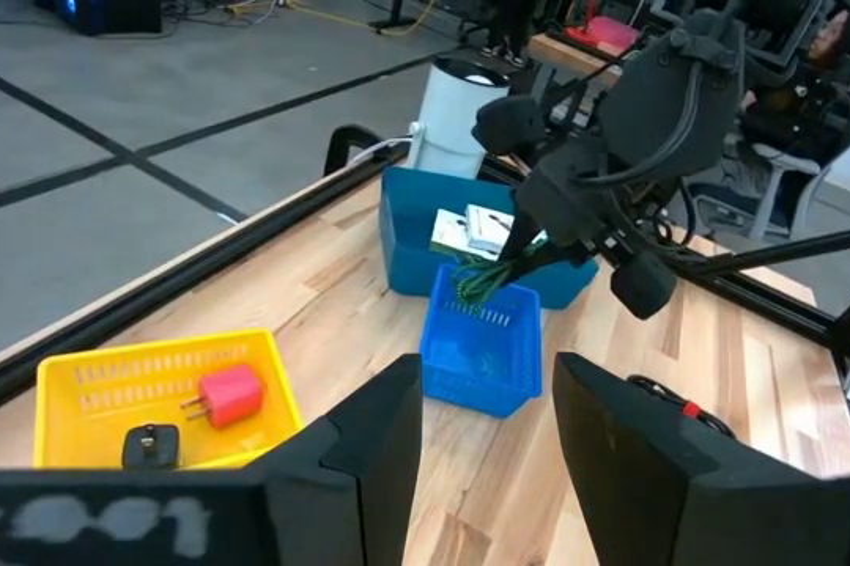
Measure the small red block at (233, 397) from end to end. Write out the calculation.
True size ~ 4.2 cm
Endpoints: (221, 369), (242, 418)
Size in pixels = sqrt((242 - 221)**2 + (418 - 369)**2) = 53 px
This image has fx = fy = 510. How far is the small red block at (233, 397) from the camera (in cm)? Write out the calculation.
Depth = focal length * true size / size in pixels = 510 * 4.2 / 53 = 40.4 cm
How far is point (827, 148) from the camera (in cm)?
164.4
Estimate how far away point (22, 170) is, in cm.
180.6
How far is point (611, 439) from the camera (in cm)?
7.8
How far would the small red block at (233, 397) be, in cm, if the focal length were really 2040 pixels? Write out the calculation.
Depth = focal length * true size / size in pixels = 2040 * 4.2 / 53 = 161.7 cm
